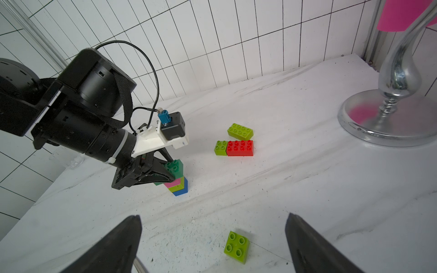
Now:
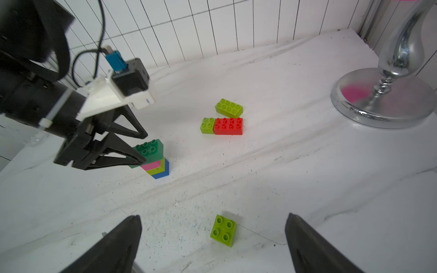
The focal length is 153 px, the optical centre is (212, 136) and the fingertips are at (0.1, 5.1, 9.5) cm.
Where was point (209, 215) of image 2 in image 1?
[223, 232]
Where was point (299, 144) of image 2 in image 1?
[308, 164]
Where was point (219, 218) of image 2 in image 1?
[232, 234]
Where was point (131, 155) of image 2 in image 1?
[165, 175]
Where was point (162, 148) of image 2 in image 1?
[182, 167]
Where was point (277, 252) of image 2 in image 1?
[289, 270]
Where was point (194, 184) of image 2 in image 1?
[209, 202]
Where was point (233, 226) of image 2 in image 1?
[246, 242]
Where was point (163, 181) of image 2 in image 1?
[181, 200]
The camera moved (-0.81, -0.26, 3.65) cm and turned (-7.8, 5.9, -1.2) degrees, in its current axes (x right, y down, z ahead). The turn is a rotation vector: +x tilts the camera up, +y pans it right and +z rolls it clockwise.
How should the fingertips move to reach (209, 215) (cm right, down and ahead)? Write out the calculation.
Match in image 1: (223, 232)
Lens distortion: small, but non-square pixels can throw off triangulation
Estimated depth ≈ 26.5 cm
Right of the camera ≈ -0.5 cm
Down from the camera ≈ 12.7 cm
Offset = (right, down, depth) − fingertips = (-0.5, 12.7, 26.5) − (0.1, 5.1, 9.5) = (-0.6, 7.6, 17.0) cm
Between the fingers? no
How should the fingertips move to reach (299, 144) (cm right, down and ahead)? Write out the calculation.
Match in image 1: (308, 164)
Lens distortion: small, but non-square pixels can throw off triangulation
Estimated depth ≈ 30.1 cm
Right of the camera = (x − centre x) × depth / focal length = (299 − 212) × 30.1 / 153 = 17.1 cm
Down from the camera = (y − centre y) × depth / focal length = (144 − 136) × 30.1 / 153 = 1.6 cm
Offset = (right, down, depth) − fingertips = (17.1, 1.6, 30.1) − (0.1, 5.1, 9.5) = (17.0, -3.5, 20.6) cm
Between the fingers? no
